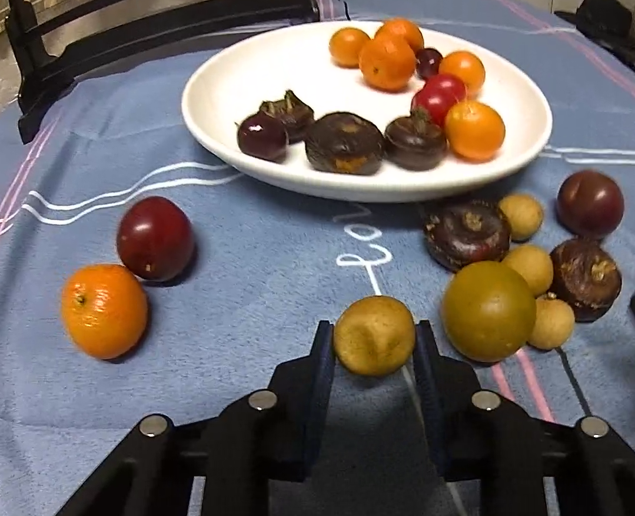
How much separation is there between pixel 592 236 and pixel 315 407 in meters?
0.171

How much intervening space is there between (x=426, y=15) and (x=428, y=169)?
0.378m

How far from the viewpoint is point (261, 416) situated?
0.075 metres

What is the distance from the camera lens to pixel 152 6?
79.0 cm

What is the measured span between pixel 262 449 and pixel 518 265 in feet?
0.412

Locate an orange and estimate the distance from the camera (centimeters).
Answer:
[104, 310], 13.0 centimeters

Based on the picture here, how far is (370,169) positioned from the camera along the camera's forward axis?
0.597ft

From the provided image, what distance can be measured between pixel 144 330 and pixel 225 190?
9.1 centimetres

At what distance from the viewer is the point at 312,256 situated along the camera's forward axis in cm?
17.1

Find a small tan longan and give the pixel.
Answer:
(375, 336)

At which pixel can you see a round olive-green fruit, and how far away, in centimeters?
[488, 310], 11.6 centimeters

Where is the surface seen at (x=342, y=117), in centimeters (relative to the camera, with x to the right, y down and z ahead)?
(1.2, -7.7, 18.8)

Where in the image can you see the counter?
[230,327]

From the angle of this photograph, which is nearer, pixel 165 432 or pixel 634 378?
pixel 165 432

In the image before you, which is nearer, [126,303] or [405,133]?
[126,303]

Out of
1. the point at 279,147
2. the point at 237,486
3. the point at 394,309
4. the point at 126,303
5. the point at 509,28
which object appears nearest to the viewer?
the point at 237,486

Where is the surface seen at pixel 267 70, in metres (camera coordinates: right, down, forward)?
(-0.047, -0.156, 0.275)

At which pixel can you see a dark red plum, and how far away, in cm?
(155, 238), 14.9 cm

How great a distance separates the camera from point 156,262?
152mm

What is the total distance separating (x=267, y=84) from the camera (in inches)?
10.53

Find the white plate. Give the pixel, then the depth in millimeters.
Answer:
(236, 79), 259 millimeters

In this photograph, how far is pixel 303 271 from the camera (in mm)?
166

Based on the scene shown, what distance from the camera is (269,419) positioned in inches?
2.97
